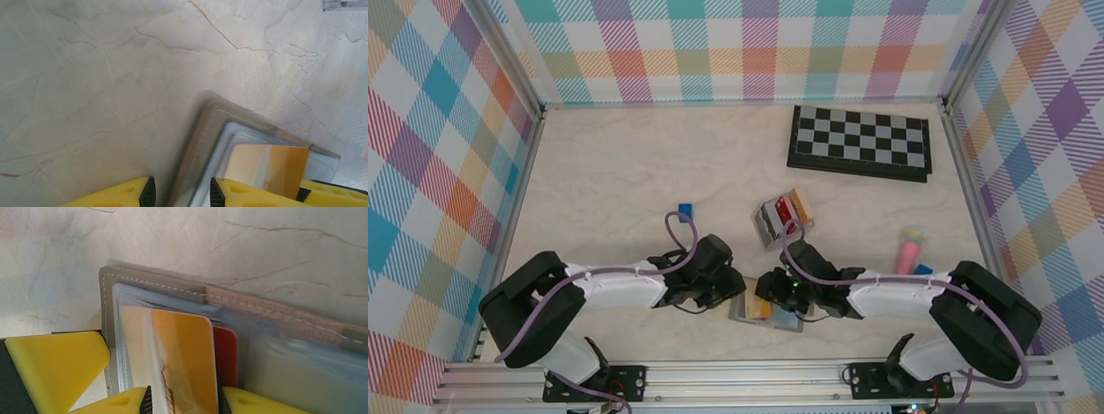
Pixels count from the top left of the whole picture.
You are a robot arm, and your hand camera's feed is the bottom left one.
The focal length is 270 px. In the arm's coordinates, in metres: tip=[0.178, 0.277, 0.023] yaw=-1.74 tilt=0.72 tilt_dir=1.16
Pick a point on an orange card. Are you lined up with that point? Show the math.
Orange card: at (182, 353)
Spot straight below the gripper: (185, 398)
Gap right in the image ≈ -0.002 m
Gap up in the image ≈ 0.017 m
Image right, in the arm's axes = (cos(yaw), sin(yaw)) = (cos(-1.74), sin(-1.74)) = (-0.168, -0.986)
Image up, in the arm's axes = (-sin(yaw), cos(yaw)) = (0.986, -0.168)
Move = gap right · image right + gap up · image up = -0.002 · (-0.168, -0.986) + 0.017 · (0.986, -0.168) = (0.017, -0.001) m
Goal = tip + move = (0.178, 0.277) + (0.017, -0.001) = (0.195, 0.276) m
Distance to move = √(0.017² + (-0.001)²) = 0.017 m
Lined up (within 0.02 m)? 0.017 < 0.02, so yes
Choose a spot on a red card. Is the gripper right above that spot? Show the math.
Red card: at (227, 353)
Spot straight below the gripper: (185, 398)
Gap right in the image ≈ 0.010 m
Gap up in the image ≈ 0.017 m
Image right, in the arm's axes = (cos(yaw), sin(yaw)) = (cos(-1.74), sin(-1.74)) = (-0.168, -0.986)
Image up, in the arm's axes = (-sin(yaw), cos(yaw)) = (0.986, -0.168)
Move = gap right · image right + gap up · image up = 0.010 · (-0.168, -0.986) + 0.017 · (0.986, -0.168) = (0.015, -0.013) m
Goal = tip + move = (0.178, 0.277) + (0.015, -0.013) = (0.193, 0.264) m
Distance to move = √(0.015² + (-0.013)²) = 0.01985 m
Lined up (within 0.02 m)? 0.01985 < 0.02, so yes
